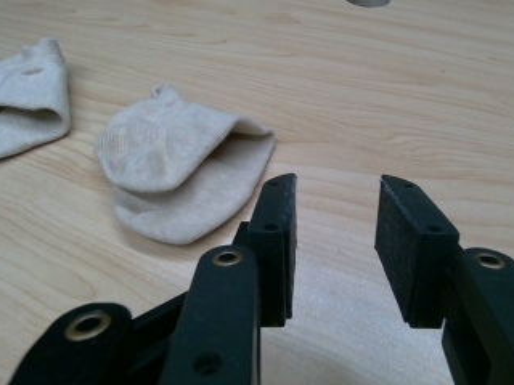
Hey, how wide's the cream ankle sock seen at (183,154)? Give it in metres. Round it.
0.09 metres
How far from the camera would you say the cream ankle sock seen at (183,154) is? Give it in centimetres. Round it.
18 centimetres
